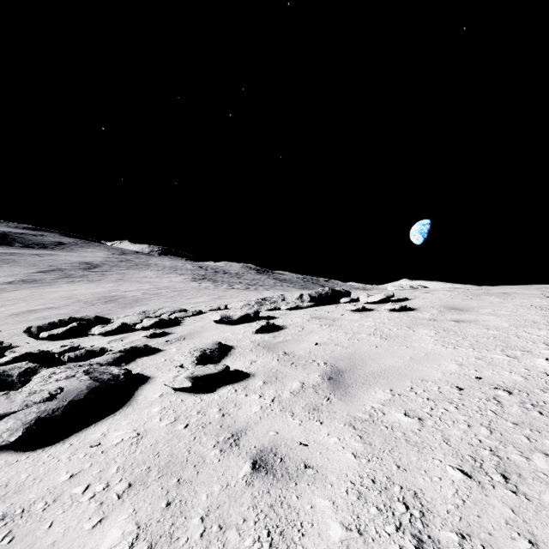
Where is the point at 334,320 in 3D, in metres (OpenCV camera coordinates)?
(1.28, 0.99, 5.91)

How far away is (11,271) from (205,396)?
44.9 meters

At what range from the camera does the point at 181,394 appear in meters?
3.08

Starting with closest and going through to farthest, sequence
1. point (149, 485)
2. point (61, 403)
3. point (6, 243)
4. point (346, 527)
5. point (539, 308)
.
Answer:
point (346, 527) < point (149, 485) < point (61, 403) < point (539, 308) < point (6, 243)

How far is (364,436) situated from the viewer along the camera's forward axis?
1948 millimetres

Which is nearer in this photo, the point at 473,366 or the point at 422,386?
the point at 422,386

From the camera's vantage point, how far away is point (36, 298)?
2048 centimetres

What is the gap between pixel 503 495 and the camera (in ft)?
4.44

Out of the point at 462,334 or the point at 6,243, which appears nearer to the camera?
the point at 462,334

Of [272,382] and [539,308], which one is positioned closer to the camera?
[272,382]

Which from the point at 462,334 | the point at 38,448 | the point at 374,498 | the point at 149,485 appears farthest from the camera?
the point at 462,334

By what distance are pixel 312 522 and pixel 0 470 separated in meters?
2.43

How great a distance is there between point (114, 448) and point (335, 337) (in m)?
3.31

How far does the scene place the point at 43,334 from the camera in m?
7.66

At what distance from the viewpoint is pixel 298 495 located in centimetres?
152

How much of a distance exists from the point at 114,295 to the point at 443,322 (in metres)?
23.3

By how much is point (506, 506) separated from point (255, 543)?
3.93 ft

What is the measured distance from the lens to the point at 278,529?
4.38 ft

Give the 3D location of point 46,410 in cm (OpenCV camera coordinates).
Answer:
(-217, 129, 261)

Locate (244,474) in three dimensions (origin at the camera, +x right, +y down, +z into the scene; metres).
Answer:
(-0.19, 1.26, 1.73)

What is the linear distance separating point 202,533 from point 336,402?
1.44 metres

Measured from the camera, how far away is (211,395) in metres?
2.96

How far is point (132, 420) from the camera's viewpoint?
2.61 meters
